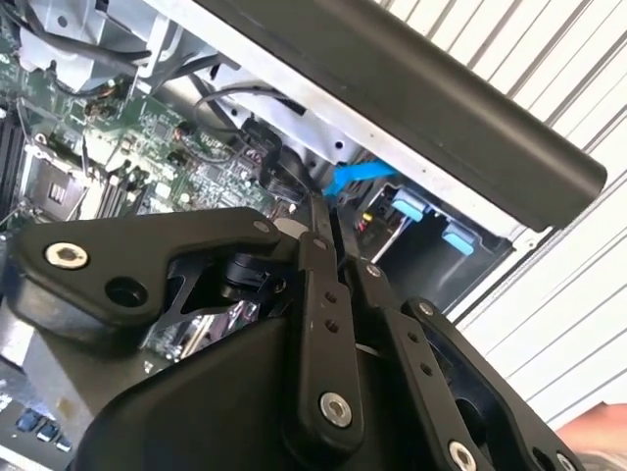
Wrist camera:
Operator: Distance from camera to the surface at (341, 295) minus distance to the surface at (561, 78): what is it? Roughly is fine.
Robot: Depth difference is -189 millimeters.
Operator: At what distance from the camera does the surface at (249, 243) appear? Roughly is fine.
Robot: I'd say 106 millimeters.
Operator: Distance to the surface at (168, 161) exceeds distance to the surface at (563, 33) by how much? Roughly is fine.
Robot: Close to 84 millimeters.
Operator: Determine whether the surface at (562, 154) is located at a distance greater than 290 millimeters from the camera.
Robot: no
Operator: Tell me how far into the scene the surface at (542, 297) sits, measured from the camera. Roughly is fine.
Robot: It's 368 millimeters away.
